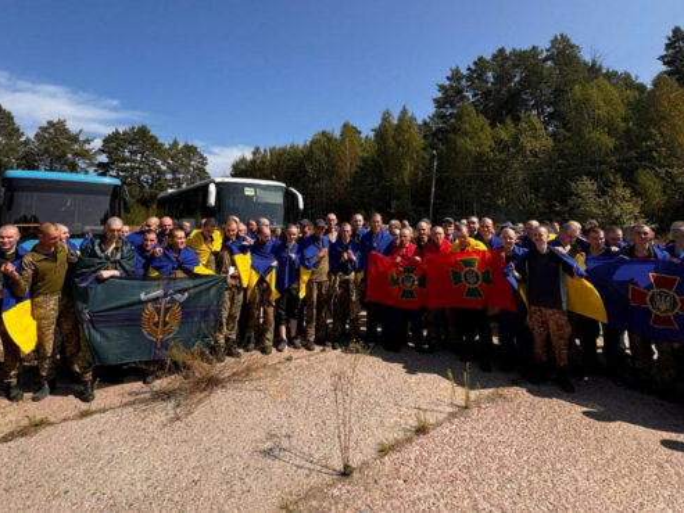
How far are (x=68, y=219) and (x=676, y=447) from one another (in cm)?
1040

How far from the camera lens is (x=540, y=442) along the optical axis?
357cm

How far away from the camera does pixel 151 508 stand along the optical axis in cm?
258

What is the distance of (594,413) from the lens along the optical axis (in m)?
4.21

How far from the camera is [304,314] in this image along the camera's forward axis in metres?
6.42

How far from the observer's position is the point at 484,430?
3756 mm

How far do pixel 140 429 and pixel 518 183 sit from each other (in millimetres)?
33801

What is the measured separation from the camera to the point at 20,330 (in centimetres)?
397

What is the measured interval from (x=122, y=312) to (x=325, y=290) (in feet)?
9.59

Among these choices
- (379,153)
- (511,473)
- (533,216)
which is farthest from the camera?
(379,153)

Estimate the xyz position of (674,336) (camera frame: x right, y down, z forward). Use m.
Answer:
(3.60, 0.86, 4.43)

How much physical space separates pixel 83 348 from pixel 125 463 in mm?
1821

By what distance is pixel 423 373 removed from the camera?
5196 mm

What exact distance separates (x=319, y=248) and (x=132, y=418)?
11.1 feet

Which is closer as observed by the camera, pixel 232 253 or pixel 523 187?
pixel 232 253

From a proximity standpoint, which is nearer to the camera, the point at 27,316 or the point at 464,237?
the point at 27,316

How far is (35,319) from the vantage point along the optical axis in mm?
4122

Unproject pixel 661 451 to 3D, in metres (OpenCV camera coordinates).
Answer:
(2.75, 1.69, 3.52)

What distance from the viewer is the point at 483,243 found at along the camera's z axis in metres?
6.44

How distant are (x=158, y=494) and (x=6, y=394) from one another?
9.60 feet

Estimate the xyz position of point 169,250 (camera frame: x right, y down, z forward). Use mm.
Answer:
(-2341, -87, 5131)

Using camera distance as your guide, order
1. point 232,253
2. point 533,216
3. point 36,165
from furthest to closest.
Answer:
point 36,165 → point 533,216 → point 232,253

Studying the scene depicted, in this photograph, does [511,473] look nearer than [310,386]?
Yes
